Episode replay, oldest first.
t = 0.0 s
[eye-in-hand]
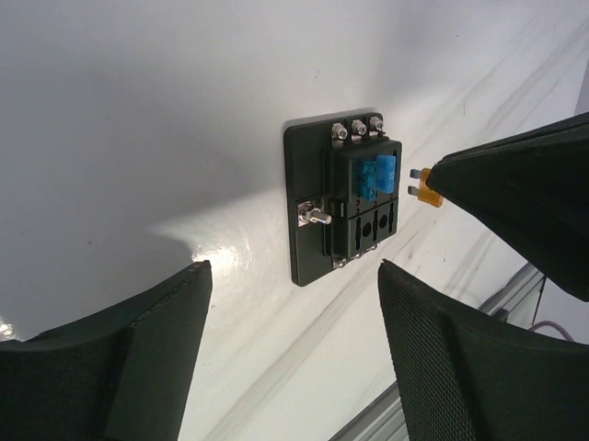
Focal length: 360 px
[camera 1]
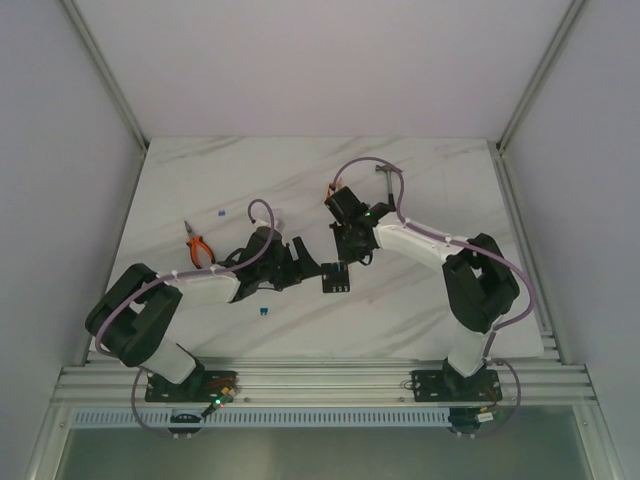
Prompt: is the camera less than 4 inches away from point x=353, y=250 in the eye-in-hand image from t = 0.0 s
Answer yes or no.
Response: No.

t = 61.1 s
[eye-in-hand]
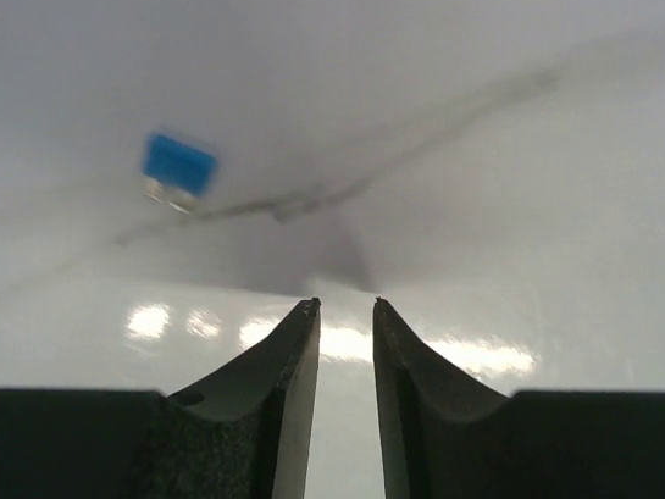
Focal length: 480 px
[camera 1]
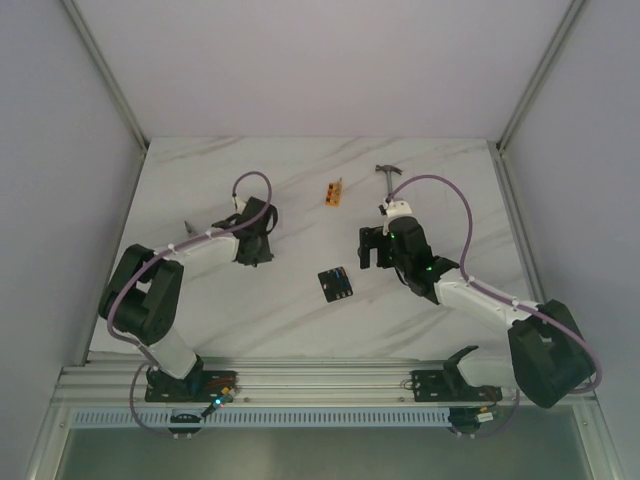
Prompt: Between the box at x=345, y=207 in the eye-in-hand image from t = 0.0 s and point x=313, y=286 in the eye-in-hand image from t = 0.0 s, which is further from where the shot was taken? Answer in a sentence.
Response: Point x=313, y=286 in the eye-in-hand image from t = 0.0 s is farther.

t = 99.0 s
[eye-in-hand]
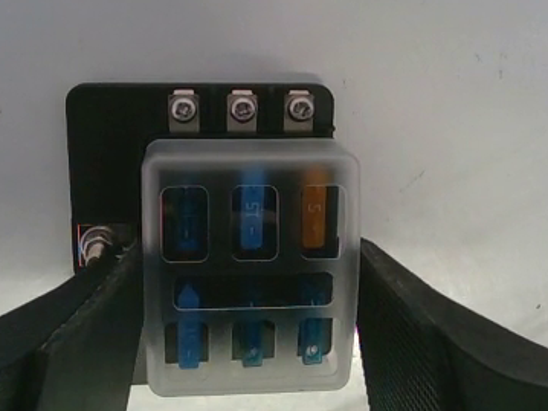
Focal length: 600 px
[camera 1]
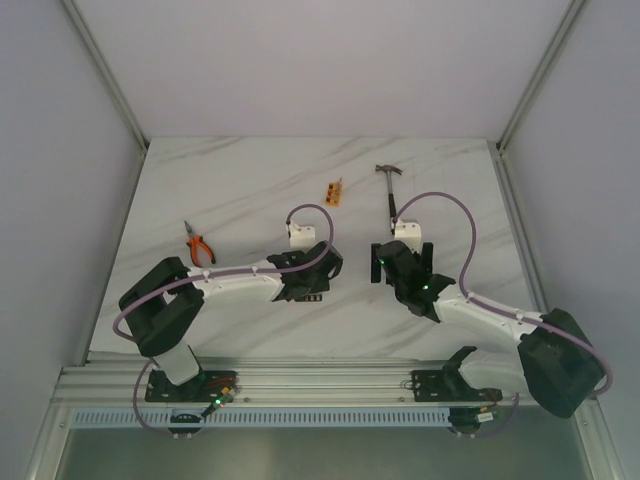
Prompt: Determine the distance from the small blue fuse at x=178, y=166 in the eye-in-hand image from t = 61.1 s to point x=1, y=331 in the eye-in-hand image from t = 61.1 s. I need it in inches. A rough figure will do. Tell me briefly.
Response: Just about 3 inches.

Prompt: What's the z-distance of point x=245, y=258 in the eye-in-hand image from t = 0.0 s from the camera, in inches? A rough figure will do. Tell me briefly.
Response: Roughly 7 inches.

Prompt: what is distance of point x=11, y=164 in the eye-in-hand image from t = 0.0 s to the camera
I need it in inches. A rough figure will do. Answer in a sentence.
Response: It's 4 inches away.

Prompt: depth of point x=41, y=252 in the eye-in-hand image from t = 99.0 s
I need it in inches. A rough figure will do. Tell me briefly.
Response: Depth: 7 inches.

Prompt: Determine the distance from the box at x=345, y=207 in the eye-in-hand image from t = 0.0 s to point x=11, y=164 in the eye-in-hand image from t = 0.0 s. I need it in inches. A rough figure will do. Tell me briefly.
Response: Looks like 5 inches.

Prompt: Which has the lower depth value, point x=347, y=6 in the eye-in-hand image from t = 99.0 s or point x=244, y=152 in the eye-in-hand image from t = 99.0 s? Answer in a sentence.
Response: It looks like point x=244, y=152 in the eye-in-hand image from t = 99.0 s is nearer.

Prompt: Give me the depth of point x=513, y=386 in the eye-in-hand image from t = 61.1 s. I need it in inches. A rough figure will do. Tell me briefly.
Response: 7 inches.

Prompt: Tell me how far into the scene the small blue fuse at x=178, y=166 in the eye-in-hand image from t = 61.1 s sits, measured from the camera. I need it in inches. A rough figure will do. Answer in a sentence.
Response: That's 6 inches.

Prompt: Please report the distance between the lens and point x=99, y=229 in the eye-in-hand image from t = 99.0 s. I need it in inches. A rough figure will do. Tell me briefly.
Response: Estimated at 6 inches.

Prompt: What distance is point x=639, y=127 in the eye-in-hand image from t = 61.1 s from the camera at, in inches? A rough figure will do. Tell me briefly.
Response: Around 6 inches.

